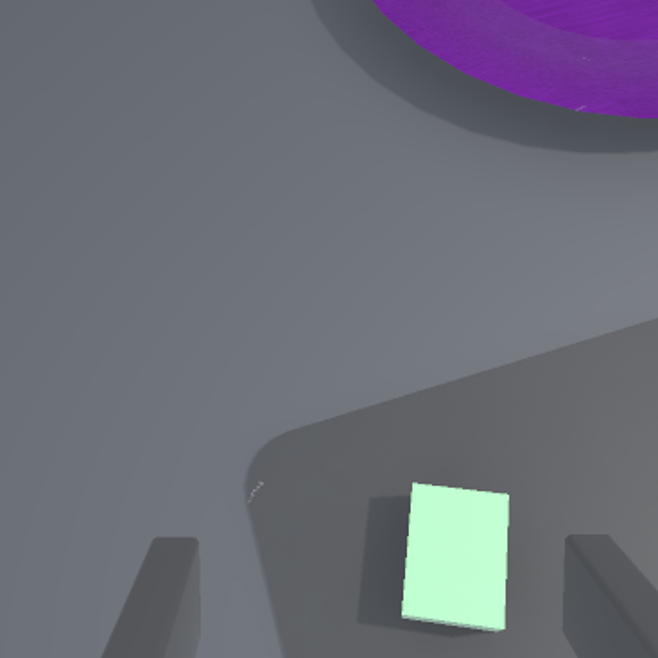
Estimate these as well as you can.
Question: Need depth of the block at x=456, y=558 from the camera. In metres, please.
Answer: Approx. 0.220 metres

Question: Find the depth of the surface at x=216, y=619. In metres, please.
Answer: Approx. 0.238 metres

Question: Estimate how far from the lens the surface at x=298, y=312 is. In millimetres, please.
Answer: Approx. 271 millimetres

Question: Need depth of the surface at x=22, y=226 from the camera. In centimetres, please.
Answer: Approx. 29.3 centimetres

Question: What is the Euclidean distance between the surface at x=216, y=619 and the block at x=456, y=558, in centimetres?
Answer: Approx. 7.2 centimetres

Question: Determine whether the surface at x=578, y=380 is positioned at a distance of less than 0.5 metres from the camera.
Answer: Yes

